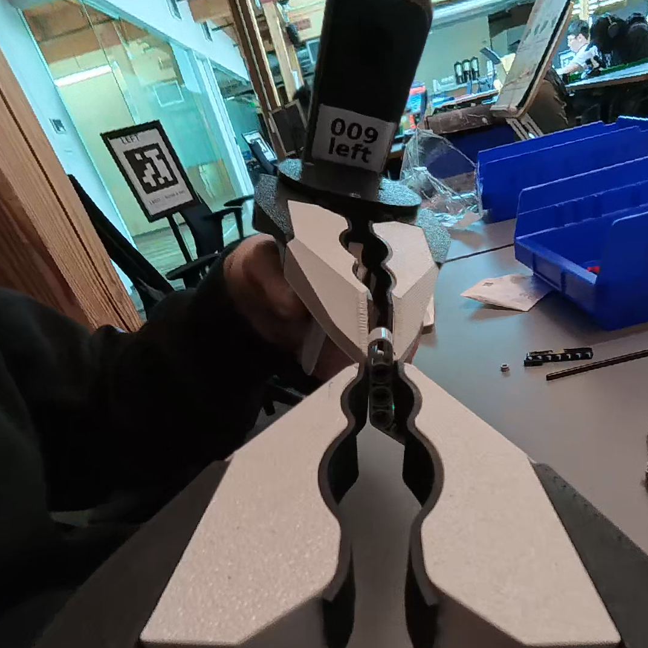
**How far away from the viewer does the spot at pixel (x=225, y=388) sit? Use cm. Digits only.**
34.1

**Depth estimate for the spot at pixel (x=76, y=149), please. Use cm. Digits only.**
498.7

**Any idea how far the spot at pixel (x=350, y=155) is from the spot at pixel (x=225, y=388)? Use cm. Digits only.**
16.8

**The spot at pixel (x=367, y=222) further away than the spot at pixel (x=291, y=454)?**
Yes

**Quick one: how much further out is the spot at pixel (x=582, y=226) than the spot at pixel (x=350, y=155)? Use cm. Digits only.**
30.2

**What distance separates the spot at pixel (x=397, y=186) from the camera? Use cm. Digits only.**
27.6

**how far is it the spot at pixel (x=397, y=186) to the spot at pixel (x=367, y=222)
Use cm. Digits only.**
4.3

